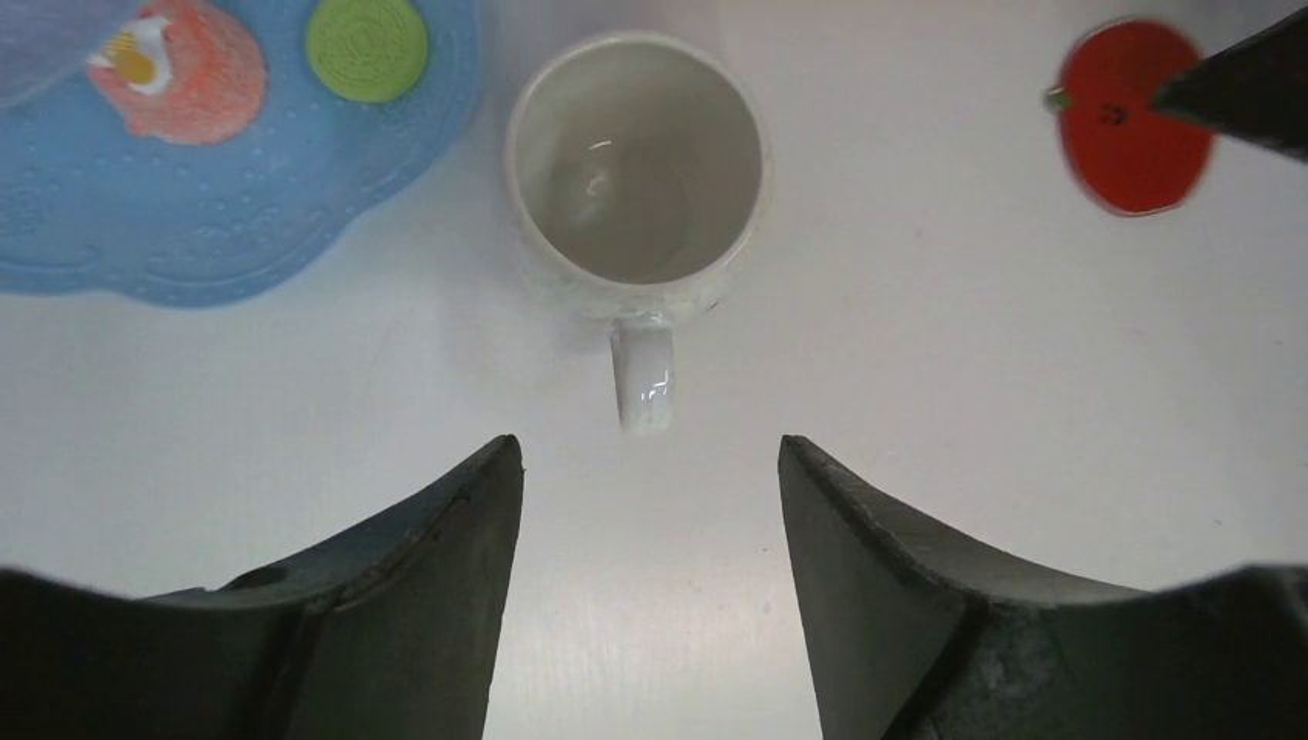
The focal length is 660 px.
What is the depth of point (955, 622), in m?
0.062
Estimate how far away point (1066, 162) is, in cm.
30.1
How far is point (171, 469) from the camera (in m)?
0.266
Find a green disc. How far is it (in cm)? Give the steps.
Position in the image: (366, 39)
Endpoints: (307, 51), (426, 51)
Apparent size = 426 - 307 = 119 px
True size ≈ 4.5 cm
Depth = focal length * true size / apparent size = 660 * 4.5 / 119 = 25.0 cm
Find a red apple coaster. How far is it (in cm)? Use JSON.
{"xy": [1137, 153], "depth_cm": 30.3}
